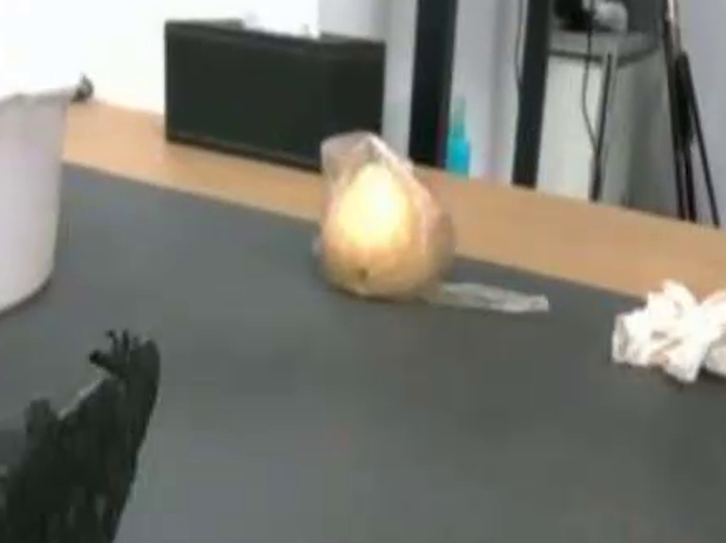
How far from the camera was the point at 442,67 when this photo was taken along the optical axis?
1035mm

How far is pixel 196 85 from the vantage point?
863mm

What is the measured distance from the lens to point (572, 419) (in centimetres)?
40.3

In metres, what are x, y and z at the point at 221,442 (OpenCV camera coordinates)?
(-0.063, 0.059, 0.369)

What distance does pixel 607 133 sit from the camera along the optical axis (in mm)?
1991

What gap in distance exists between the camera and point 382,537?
1.025 feet

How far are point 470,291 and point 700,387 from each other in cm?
15.2

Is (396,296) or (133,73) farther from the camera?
(133,73)

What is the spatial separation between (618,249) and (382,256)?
26.5cm

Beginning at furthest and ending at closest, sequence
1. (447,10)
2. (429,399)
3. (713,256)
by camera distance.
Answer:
1. (447,10)
2. (713,256)
3. (429,399)

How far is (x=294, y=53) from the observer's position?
0.809m

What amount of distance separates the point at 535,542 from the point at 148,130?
735 millimetres

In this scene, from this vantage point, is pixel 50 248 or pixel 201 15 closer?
pixel 50 248

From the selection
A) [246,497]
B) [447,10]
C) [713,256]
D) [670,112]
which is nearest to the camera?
[246,497]

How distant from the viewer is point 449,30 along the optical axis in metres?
1.024

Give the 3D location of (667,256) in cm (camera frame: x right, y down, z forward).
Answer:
(25.9, -1.0, 67.1)

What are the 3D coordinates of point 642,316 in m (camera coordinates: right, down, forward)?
(0.165, 0.020, 0.466)

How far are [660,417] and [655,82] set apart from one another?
8.128 feet

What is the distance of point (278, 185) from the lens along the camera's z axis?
30.17 inches

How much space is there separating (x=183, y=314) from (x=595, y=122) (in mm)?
1627

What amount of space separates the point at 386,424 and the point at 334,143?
0.194m

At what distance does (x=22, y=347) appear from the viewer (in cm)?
43.5

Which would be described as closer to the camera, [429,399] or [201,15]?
[429,399]
